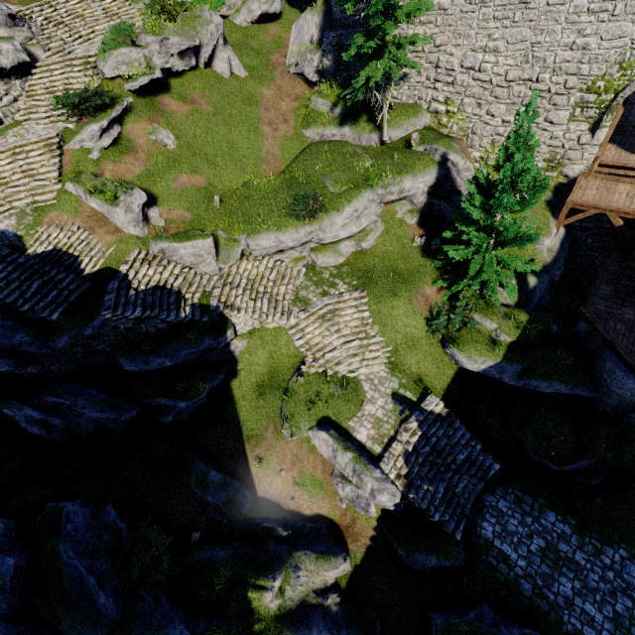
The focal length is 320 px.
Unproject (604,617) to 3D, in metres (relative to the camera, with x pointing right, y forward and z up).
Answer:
(9.83, 10.87, -10.27)

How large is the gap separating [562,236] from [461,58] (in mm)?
10477

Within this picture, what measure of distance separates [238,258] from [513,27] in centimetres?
1616

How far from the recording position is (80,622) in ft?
28.8

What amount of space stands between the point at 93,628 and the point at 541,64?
1044 inches

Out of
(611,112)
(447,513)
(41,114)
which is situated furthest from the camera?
(41,114)

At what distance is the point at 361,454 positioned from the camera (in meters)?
12.5

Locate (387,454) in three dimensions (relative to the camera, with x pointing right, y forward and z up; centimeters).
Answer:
(282, 1279, -554)

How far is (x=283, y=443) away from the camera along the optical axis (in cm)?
1430

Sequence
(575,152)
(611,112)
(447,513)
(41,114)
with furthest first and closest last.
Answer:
(41,114) → (575,152) → (611,112) → (447,513)

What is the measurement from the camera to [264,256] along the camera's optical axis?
1698 centimetres

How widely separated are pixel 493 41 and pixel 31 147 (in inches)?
882

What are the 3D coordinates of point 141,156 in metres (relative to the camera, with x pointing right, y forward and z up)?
(-9.10, 16.41, 8.33)

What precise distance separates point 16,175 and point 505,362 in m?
24.4

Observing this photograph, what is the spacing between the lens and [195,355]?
14367 millimetres

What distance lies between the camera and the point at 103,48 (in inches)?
612

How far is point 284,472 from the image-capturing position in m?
14.2

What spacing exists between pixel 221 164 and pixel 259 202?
320cm

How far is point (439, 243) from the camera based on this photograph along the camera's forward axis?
1620cm

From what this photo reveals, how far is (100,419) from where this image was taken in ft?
45.0

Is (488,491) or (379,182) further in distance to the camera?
(379,182)

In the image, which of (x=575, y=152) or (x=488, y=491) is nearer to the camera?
(x=488, y=491)
